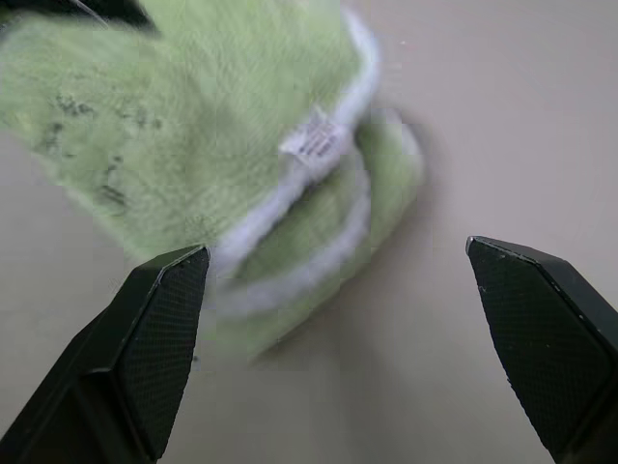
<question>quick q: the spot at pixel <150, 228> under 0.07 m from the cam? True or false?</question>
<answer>False</answer>
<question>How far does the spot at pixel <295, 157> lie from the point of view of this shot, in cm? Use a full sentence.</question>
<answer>The range from the camera to the spot at pixel <295, 157> is 11.0 cm.</answer>
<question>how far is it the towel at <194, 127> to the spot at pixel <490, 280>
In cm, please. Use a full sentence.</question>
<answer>A straight line from the towel at <194, 127> to the spot at pixel <490, 280> would be 8.7 cm long.</answer>
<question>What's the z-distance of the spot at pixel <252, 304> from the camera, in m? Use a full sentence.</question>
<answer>The camera sees the spot at pixel <252, 304> at a depth of 0.128 m.</answer>
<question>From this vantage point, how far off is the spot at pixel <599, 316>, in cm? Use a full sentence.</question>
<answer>Measured from the camera, the spot at pixel <599, 316> is 6.3 cm away.</answer>
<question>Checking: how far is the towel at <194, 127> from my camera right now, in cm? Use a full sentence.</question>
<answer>The distance from the camera to the towel at <194, 127> is 10.6 cm.</answer>
